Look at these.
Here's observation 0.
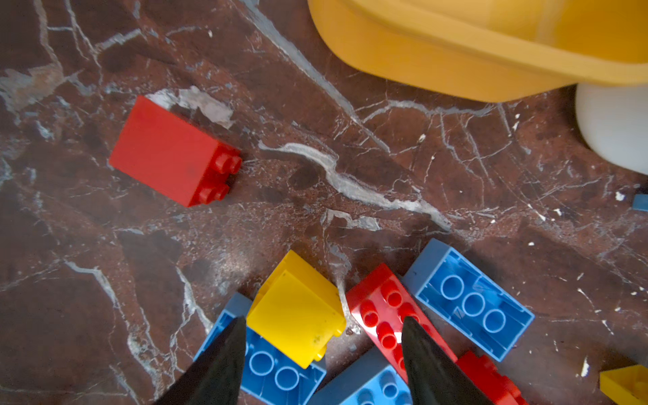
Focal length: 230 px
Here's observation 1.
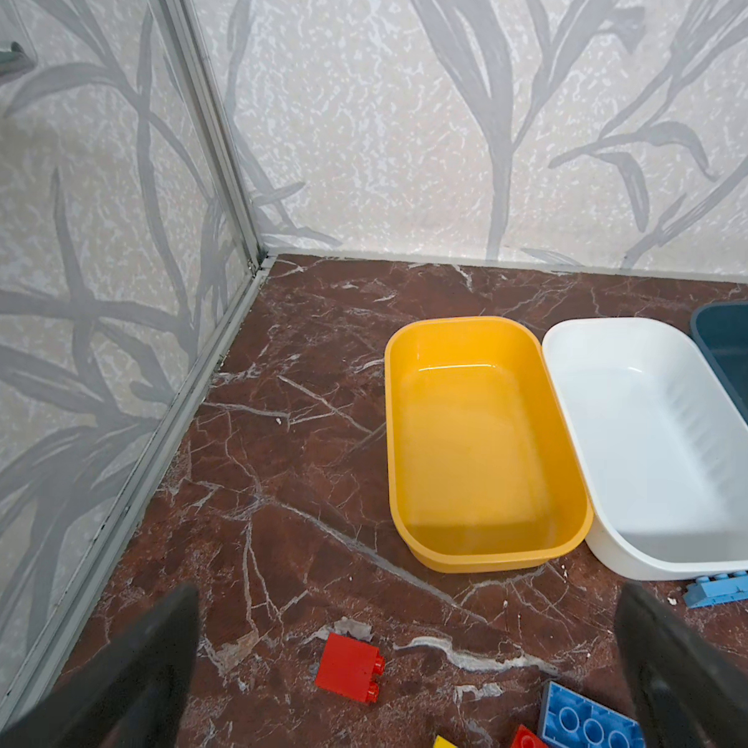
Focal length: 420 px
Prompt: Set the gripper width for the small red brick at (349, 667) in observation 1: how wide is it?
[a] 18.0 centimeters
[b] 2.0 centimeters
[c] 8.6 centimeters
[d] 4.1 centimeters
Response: [d]

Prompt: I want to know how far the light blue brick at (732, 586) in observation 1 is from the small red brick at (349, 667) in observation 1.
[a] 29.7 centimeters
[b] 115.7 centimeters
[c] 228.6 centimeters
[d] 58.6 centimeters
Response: [a]

